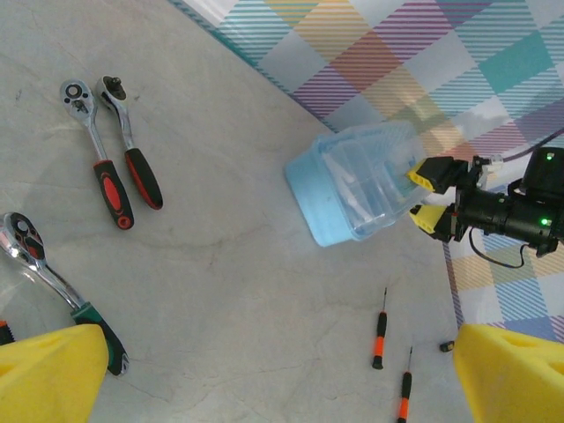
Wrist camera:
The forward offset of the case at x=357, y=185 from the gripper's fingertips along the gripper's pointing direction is 375 mm.
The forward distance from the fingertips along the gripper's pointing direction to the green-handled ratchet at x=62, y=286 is 154 mm.
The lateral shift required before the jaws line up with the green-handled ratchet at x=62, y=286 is 173 mm to the left.
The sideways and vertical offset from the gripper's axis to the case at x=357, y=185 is 110 mm to the right and 102 mm down.
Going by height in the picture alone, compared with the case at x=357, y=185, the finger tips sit lower.
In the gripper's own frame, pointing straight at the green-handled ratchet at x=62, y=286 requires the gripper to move down.
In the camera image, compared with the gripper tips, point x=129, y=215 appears higher.
